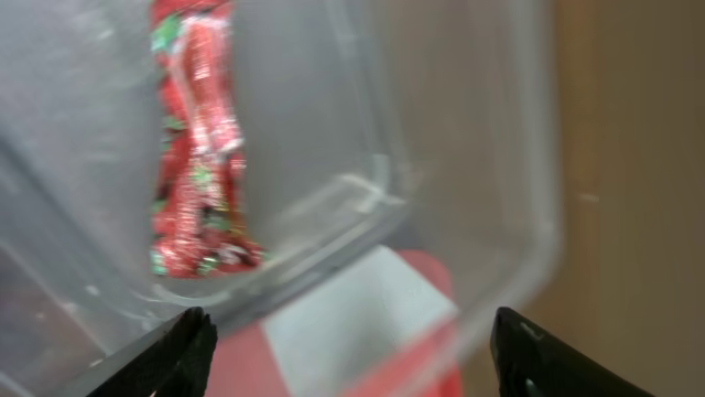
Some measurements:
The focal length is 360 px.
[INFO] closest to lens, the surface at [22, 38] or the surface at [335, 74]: the surface at [22, 38]
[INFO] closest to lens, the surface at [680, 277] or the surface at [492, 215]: the surface at [492, 215]
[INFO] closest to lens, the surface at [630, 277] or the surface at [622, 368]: the surface at [630, 277]
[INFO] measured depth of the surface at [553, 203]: 32.4 cm
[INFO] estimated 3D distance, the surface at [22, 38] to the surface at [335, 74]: 12.8 cm
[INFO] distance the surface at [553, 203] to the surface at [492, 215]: 7.8 cm
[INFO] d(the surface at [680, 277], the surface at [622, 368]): 19.7 cm
